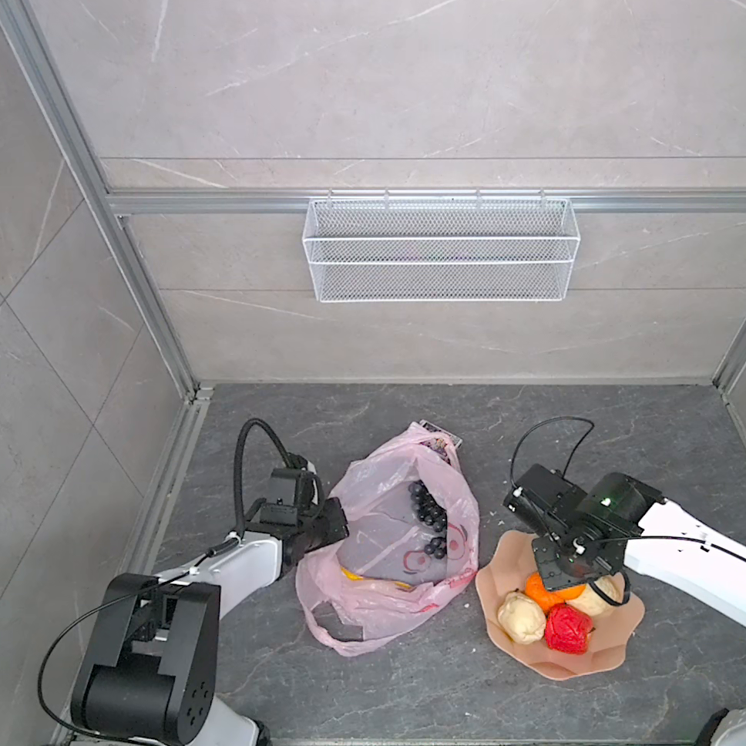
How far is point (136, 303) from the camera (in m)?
1.07
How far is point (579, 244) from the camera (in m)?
0.87
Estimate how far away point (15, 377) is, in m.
0.76
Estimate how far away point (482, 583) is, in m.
0.88
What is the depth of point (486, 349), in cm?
120.4
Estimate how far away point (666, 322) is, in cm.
115.5
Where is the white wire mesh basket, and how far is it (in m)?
(347, 261), 0.955 m
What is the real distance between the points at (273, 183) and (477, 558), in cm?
69.5
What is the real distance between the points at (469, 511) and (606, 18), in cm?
72.0
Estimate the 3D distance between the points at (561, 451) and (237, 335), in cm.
70.6
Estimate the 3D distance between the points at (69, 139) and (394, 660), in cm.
92.5
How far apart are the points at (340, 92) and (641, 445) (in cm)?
82.4
